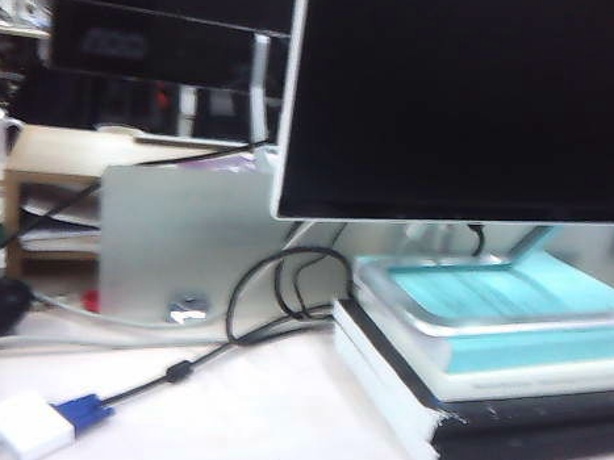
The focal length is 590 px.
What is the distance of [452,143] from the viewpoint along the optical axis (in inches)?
18.68

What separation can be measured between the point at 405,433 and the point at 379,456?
30mm

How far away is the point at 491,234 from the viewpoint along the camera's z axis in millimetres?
648

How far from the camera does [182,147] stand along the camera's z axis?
74.9 centimetres

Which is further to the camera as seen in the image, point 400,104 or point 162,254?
point 162,254

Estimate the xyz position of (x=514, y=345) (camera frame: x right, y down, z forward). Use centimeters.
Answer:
(17.1, 9.5, 48.5)

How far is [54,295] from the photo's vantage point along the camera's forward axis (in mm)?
632

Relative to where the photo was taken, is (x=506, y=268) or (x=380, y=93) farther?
(x=506, y=268)

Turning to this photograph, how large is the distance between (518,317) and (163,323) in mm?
344

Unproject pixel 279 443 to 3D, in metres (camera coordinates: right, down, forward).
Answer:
(-0.022, 0.169, 0.465)

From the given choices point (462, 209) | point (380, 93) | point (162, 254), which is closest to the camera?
point (380, 93)

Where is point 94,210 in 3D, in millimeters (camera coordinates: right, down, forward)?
(-224, -20, 638)

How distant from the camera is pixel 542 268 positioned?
2.084 feet

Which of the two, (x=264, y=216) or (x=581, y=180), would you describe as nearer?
(x=581, y=180)

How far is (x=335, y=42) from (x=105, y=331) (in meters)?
0.355

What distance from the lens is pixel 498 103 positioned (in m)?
0.475

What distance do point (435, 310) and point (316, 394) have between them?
13.4cm

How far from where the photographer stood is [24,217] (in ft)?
2.060

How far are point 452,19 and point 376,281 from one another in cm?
23.3

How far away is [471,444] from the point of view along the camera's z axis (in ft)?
1.495

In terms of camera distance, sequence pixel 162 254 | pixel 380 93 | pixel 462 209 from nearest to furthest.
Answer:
pixel 380 93
pixel 462 209
pixel 162 254

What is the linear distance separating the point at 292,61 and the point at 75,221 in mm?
339

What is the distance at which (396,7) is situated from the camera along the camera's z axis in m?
0.418
